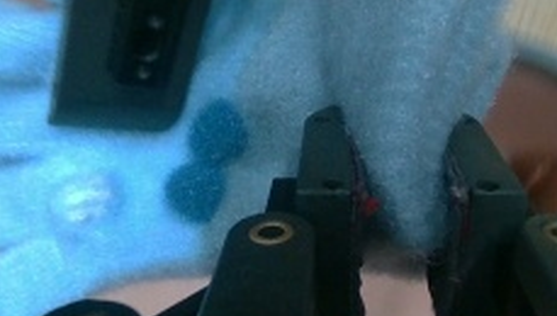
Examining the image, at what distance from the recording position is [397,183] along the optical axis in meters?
0.083

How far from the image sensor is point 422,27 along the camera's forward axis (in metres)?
0.085

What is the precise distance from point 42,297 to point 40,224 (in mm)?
15

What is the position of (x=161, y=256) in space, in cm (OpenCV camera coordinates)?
(-2.2, 1.8, 10.4)

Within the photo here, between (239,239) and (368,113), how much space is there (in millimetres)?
34

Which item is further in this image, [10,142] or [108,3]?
[10,142]

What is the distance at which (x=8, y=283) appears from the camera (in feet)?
0.336

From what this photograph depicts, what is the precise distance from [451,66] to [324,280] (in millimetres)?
43

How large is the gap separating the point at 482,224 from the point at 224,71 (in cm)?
6.2

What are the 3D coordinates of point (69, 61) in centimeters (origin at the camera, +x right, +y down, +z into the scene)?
(-3.7, -1.7, 9.8)

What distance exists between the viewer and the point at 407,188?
0.273ft

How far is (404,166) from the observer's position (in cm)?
8.3

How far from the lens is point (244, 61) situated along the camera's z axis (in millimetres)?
109

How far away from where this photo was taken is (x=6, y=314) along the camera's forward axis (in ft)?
0.337

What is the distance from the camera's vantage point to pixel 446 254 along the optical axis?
8.1cm

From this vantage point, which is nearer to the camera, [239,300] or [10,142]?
[239,300]

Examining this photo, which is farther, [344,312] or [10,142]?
[10,142]

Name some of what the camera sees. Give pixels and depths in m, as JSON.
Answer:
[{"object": "light blue fuzzy glove", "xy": [310, 71], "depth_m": 0.099}]
